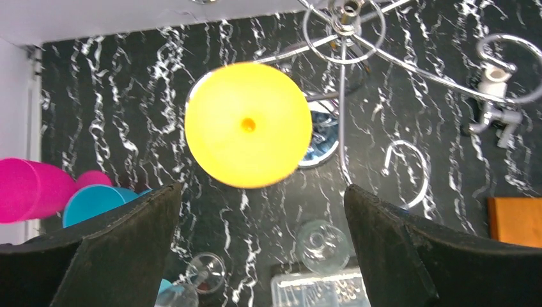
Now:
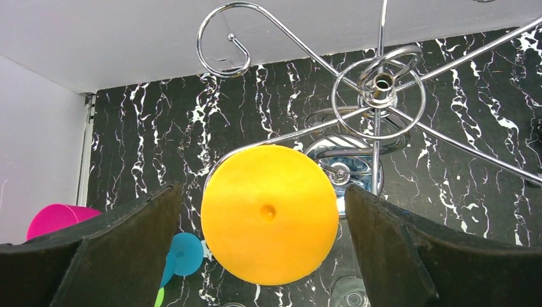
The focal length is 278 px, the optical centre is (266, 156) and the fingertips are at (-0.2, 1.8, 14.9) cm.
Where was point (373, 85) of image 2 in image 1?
[341, 9]
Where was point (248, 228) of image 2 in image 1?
[231, 139]
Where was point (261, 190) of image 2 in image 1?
[242, 105]
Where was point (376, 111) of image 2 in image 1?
[343, 39]
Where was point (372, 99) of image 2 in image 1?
[340, 25]
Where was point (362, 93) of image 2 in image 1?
[330, 21]
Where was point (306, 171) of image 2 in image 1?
[283, 86]
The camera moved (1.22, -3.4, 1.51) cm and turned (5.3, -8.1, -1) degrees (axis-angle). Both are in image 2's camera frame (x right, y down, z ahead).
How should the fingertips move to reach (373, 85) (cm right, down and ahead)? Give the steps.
Same point in image 1: (341, 9)
Lens distortion: small
Corrected for the turn = (341, 9) rotated by (-5.3, 8.1, 1) degrees = (383, 36)
Shift in y = 36 - 85 = -49 px
Pixels from centre = 36 - 156 = -120 px
Depth = (focal length * move down - pixels from centre * move ahead) / shift = (278 * (-3.4) - (-120) * 1.51) / (-49) = (-945.2 - (-181.2)) / (-49) = -764 / (-49) = 15.6 cm
Right of the camera = (x - centre x) * depth / focal length = (373 - 266) * 15.6 / 278 = 6.0 cm
Down from the camera = (y - centre y) * depth / focal length = (85 - 156) * 15.6 / 278 = -4.0 cm
Offset = (right, down, depth) - fingertips = (6.0, -4.0, 15.6) - (-0.2, 1.8, 14.9) = (6.2, -5.8, 0.7) cm
Between the fingers? no
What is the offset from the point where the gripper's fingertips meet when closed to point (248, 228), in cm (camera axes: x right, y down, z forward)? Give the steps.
Same point in image 1: (231, 139)
Lens distortion: small
Corrected for the turn = (231, 139) rotated by (-5.3, 8.1, 1) degrees = (271, 165)
Shift in y = 165 - 228 = -63 px
Pixels from centre = 165 - 156 = 9 px
Depth = (focal length * move down - pixels from centre * move ahead) / shift = (278 * (-3.4) - 9 * 1.51) / (-63) = (-945.2 - 13.59) / (-63) = -958.79 / (-63) = 15.2 cm
Right of the camera = (x - centre x) * depth / focal length = (248 - 266) * 15.2 / 278 = -1.0 cm
Down from the camera = (y - centre y) * depth / focal length = (228 - 156) * 15.2 / 278 = 3.9 cm
Offset = (right, down, depth) - fingertips = (-1.0, 3.9, 15.2) - (-0.2, 1.8, 14.9) = (-0.8, 2.1, 0.3) cm
Between the fingers? maybe
